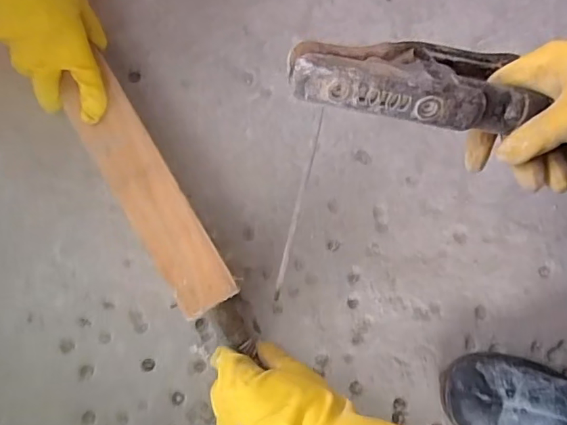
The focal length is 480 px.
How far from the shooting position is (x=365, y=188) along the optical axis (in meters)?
0.552

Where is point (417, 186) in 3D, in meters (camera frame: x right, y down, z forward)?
(0.154, -0.030, 0.554)

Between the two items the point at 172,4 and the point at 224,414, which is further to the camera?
the point at 172,4

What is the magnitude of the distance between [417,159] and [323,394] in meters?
0.290

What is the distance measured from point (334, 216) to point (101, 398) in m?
0.311

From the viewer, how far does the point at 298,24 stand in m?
0.558

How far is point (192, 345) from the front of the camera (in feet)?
1.648

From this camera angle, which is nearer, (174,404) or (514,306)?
(174,404)

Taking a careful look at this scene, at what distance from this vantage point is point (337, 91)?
32.3cm

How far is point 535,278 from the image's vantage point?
21.59 inches

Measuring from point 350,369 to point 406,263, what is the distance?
13.3cm

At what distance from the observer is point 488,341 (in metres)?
0.537

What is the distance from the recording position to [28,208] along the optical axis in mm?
500

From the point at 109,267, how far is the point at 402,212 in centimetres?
32.8

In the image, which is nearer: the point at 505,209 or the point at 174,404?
the point at 174,404

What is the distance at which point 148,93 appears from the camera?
0.530 m

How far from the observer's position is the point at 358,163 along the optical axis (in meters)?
0.554

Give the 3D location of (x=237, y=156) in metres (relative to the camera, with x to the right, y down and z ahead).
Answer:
(-0.052, -0.063, 0.542)

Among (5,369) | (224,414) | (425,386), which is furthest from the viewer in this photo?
(425,386)

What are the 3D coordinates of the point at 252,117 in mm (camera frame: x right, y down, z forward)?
(-36, -108, 545)

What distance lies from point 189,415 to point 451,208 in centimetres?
36.6

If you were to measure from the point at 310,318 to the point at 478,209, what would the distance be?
23.0 cm

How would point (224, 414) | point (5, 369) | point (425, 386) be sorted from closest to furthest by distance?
point (224, 414)
point (5, 369)
point (425, 386)
